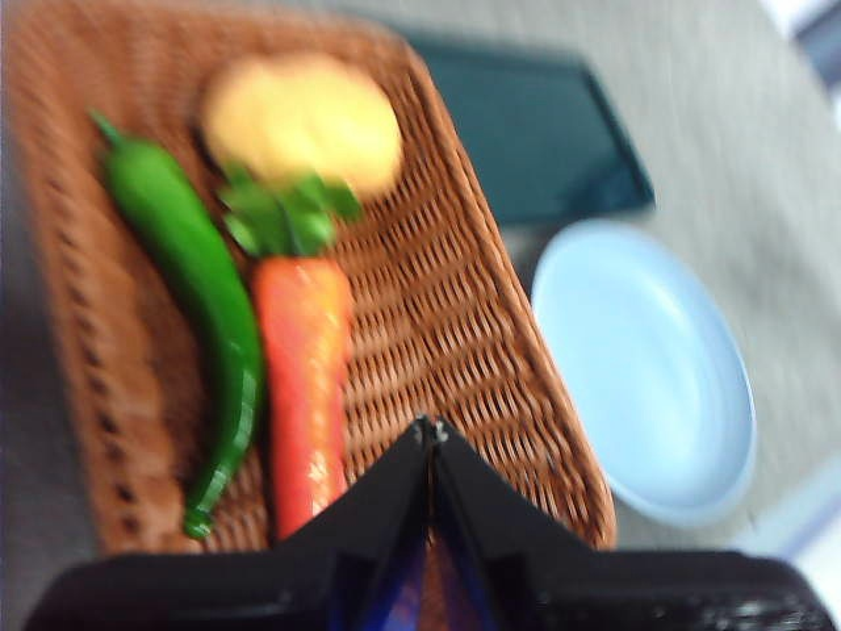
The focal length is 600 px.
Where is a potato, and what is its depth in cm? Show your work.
Location: (305, 121)
Endpoints: (205, 101), (399, 134)
Size in pixels = √((399 − 205)² + (134 − 101)²) = 197 px
Actual size ≈ 9.0 cm
Depth = focal length × actual size ÷ size in pixels = 600 × 9.0 ÷ 197 = 27.4 cm
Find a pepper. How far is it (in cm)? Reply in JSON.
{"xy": [199, 303], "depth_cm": 24.1}
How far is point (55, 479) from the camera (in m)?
0.22
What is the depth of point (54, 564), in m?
0.21
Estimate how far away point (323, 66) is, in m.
0.28
